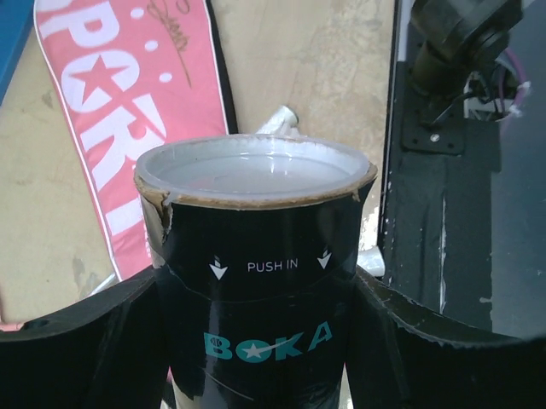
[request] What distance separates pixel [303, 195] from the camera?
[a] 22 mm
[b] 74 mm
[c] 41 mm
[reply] b
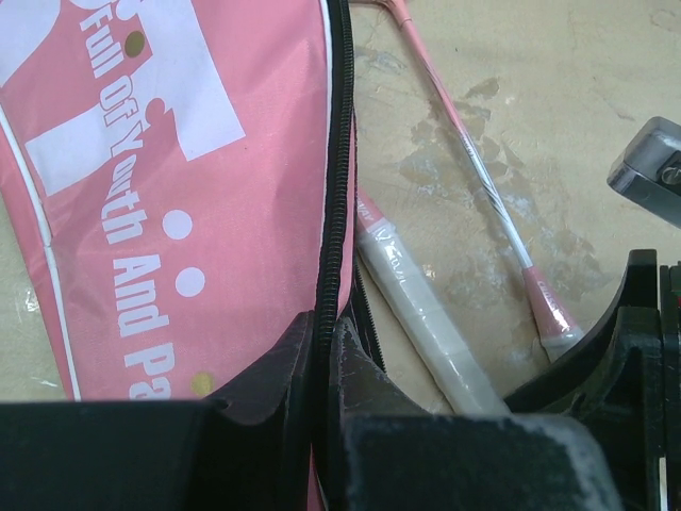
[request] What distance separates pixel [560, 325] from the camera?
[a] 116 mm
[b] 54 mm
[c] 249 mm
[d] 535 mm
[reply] c
